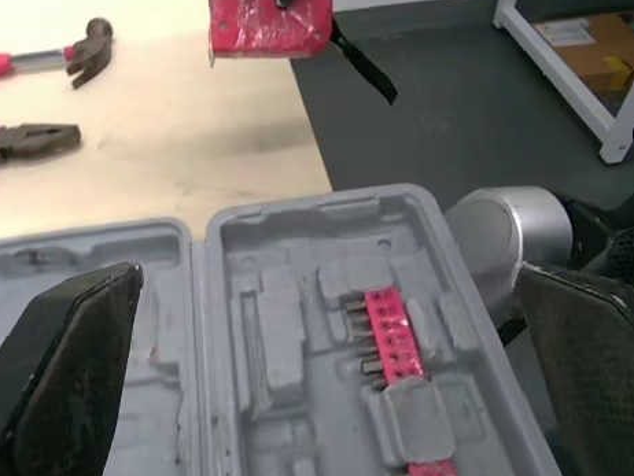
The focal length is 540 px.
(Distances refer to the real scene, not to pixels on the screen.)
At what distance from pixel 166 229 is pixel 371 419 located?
0.14 metres

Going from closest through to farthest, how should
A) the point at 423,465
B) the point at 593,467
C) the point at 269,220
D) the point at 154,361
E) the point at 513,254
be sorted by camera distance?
the point at 593,467
the point at 423,465
the point at 154,361
the point at 269,220
the point at 513,254

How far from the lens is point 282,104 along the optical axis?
14.65 inches

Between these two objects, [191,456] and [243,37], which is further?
[243,37]

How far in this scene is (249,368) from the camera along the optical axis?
0.748 feet

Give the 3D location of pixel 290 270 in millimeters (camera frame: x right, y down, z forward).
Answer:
(-13, 16, 260)

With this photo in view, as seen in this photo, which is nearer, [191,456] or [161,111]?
[191,456]

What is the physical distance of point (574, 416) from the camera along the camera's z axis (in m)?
0.09

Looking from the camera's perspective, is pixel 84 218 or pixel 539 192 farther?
pixel 539 192

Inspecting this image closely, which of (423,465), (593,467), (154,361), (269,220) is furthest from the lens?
(269,220)

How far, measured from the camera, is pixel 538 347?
0.10 meters

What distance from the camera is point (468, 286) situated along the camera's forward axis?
0.823ft

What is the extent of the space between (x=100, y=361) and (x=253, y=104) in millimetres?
317

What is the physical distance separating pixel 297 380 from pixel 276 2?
0.17 m

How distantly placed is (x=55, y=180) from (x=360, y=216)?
194mm

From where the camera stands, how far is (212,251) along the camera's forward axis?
26.1 centimetres

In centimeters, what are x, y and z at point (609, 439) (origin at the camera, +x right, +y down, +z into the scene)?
(4.1, 2.8, 7.8)

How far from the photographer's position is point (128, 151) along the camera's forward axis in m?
0.35

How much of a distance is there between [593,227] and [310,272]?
0.21m

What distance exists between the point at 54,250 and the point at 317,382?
0.15 m

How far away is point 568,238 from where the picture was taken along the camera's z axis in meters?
0.37

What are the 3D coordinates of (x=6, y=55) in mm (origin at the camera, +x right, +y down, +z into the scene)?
(-242, -142, 400)

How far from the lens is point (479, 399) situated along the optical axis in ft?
0.75
